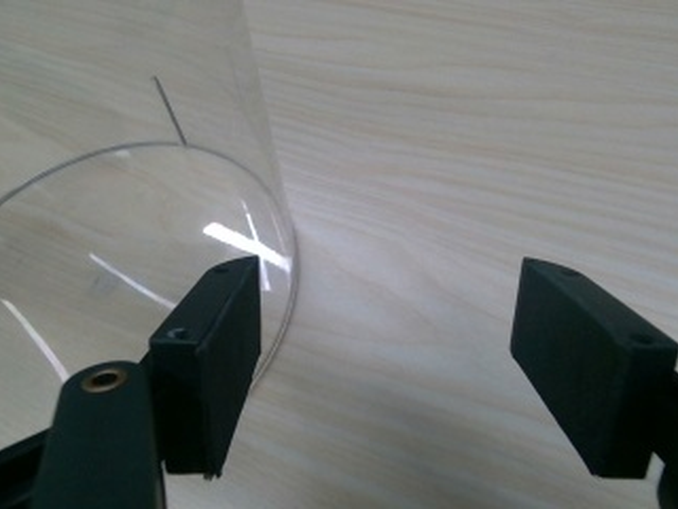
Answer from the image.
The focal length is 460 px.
Prompt: What depth does the camera see the surface at <189, 342> at?
Options: 6.6 cm | 10.5 cm | 4.2 cm | 16.6 cm
Response: 6.6 cm

Prompt: Distance of the surface at <98, 141> from the lens?
Options: 38.9 cm | 11.2 cm | 6.0 cm | 20.9 cm
Response: 20.9 cm

Prompt: Please report the distance between the lens and the surface at <594, 221>.
Options: 28.6 cm | 16.1 cm
Response: 16.1 cm

Prompt: Do you think the surface at <117, 270> or the surface at <522, 79> is closer to the camera?
Options: the surface at <117, 270> | the surface at <522, 79>
Response: the surface at <117, 270>

Prompt: How much distance separates the camera from the surface at <325, 204>?
Options: 17.6 cm | 30.8 cm
Response: 17.6 cm

Prompt: Find the depth of the surface at <62, 187>.
Options: 12.0 cm | 19.5 cm
Response: 19.5 cm

Prompt: How far is the surface at <117, 270> located from the surface at <189, 342>?
Options: 11.9 cm | 5.7 cm
Response: 11.9 cm

Prompt: From the surface at <325, 204>, how far is the surface at <594, 221>?
Options: 14.0 cm | 9.7 cm
Response: 9.7 cm

